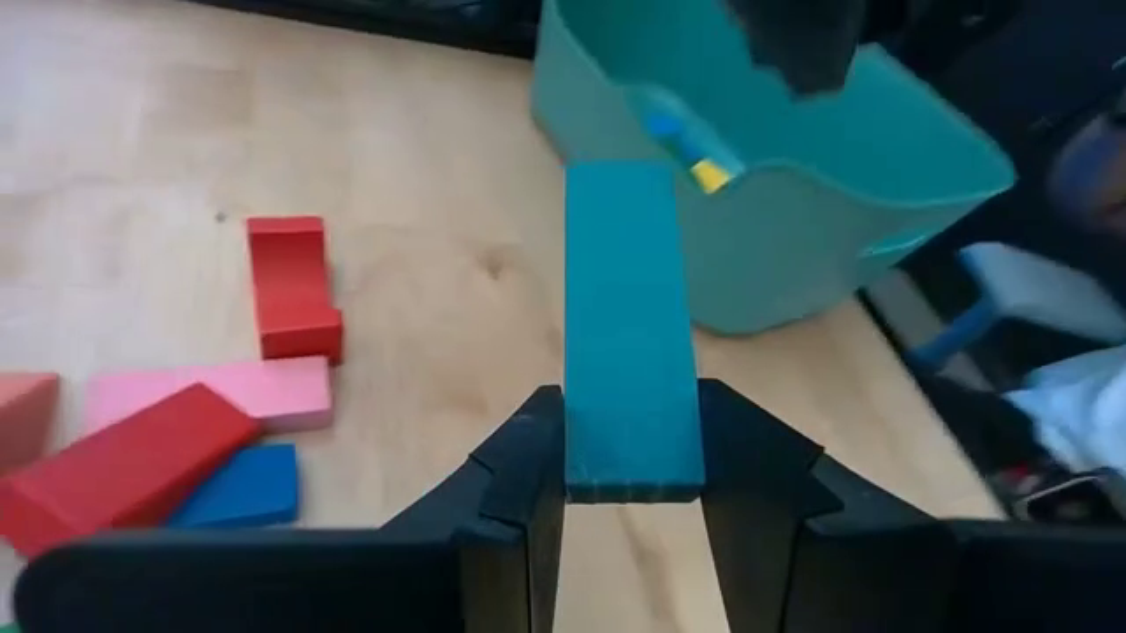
Q1. Would nudging the red block at (x=291, y=291) rightward in the camera's view give it more room from the blue bar? Answer in JSON.
A1. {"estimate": "no"}

Q2. Does moving the blue bar a short way to the left in the image take it farther from the red block at (x=291, y=291)? Answer in JSON.
A2. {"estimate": "no"}

Q3. Someone ordered these by distance from the lens, farthest first: the blue bar, then the red block at (x=291, y=291). Is that correct or wrong? Answer in JSON.
A3. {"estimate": "wrong"}

Q4. A rope from the camera is just long enough to reach the blue bar. Would it reach the red block at (x=291, y=291) too? Answer in JSON.
A4. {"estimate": "no"}

